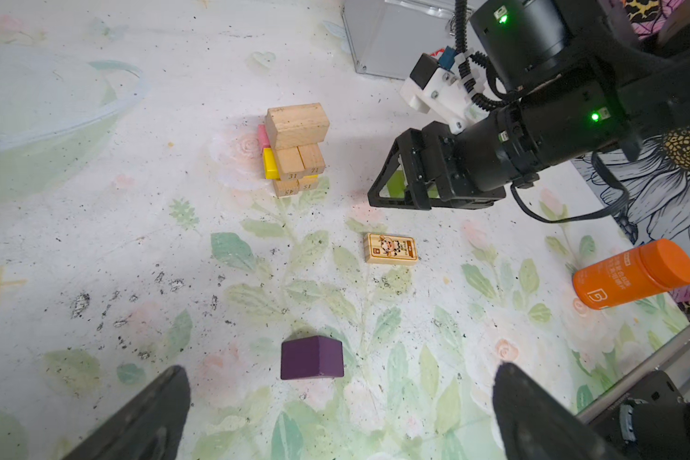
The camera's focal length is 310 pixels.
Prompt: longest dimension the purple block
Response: 5.6 centimeters.

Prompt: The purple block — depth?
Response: 26.7 centimeters.

